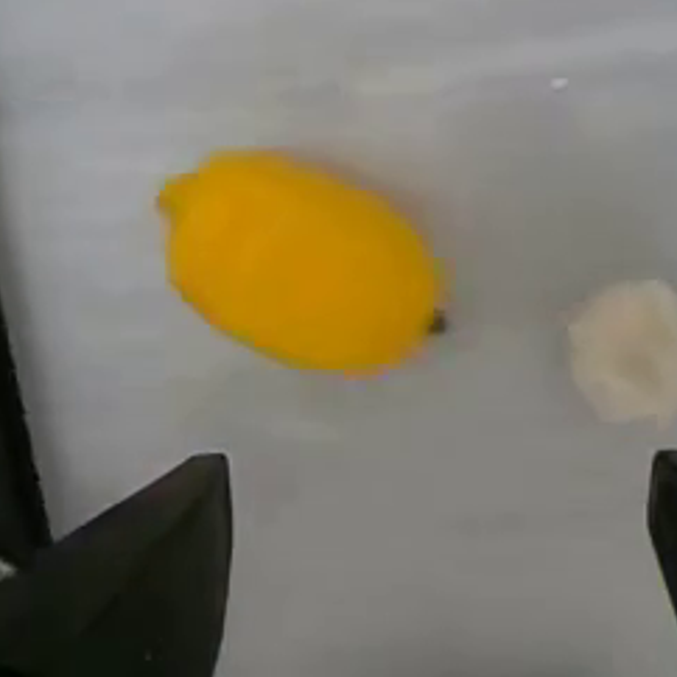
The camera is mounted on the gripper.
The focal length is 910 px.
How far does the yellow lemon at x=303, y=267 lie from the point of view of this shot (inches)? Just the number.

8.4

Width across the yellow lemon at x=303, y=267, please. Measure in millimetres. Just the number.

45

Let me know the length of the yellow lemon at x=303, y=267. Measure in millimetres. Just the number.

75

